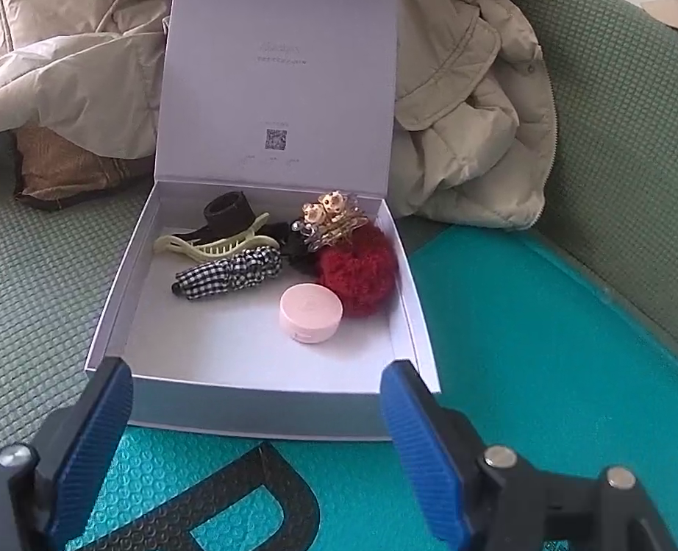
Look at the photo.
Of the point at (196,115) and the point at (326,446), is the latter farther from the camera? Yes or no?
no
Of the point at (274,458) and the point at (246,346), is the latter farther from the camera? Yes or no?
yes
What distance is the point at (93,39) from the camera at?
13.2 inches
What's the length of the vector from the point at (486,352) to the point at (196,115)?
13.6 inches
